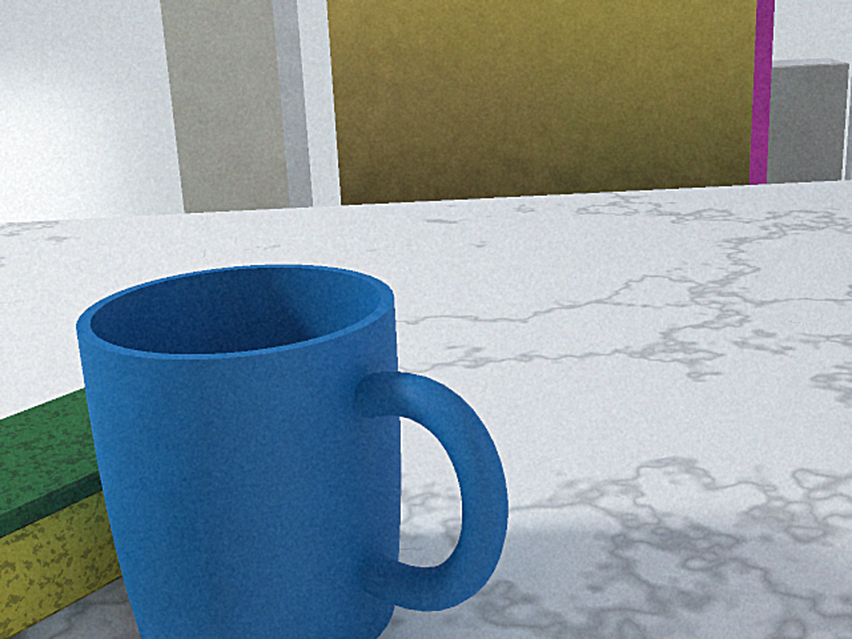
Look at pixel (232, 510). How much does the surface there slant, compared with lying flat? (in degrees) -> 88 degrees.
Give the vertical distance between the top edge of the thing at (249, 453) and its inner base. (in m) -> 0.079 metres.
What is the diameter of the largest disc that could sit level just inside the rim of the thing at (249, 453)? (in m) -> 0.068 metres.
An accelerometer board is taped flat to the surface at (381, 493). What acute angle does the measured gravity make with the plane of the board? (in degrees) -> 2 degrees.
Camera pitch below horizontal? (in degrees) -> 18 degrees.
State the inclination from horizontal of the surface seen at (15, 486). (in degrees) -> 0 degrees.
